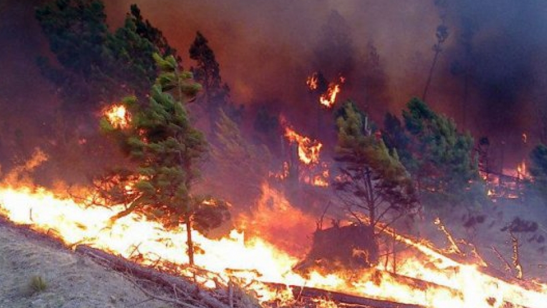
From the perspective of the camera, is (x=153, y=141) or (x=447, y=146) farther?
(x=447, y=146)

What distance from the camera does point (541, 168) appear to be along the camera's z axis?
40.2m

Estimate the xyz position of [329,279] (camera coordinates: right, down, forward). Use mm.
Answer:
(2962, 6676, 24133)

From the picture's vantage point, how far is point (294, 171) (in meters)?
45.5

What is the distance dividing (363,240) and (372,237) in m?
0.57

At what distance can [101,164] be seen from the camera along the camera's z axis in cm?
3364

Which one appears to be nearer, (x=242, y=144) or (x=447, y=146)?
(x=447, y=146)

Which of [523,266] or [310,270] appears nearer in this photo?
[310,270]

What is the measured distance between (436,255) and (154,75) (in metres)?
23.1

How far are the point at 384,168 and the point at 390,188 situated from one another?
150cm

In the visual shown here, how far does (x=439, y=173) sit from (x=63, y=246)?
1002 inches

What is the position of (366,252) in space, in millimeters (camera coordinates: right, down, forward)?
(5014, 5349, 24909)

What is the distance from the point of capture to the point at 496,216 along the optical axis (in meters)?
39.3

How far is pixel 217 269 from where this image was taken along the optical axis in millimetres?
22802

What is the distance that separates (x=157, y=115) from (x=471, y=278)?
18.5m

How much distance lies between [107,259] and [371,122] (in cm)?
3392

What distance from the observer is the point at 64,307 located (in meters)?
11.1

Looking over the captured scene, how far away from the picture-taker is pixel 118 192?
19955mm

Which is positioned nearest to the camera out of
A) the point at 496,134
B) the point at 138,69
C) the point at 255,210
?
the point at 138,69

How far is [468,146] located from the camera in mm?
34450

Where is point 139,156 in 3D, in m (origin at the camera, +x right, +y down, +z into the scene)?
(-5.68, 0.09, 18.61)

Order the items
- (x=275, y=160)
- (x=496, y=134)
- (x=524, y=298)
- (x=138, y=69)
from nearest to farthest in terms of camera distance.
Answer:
(x=524, y=298) < (x=138, y=69) < (x=275, y=160) < (x=496, y=134)

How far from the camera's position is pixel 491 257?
112 feet
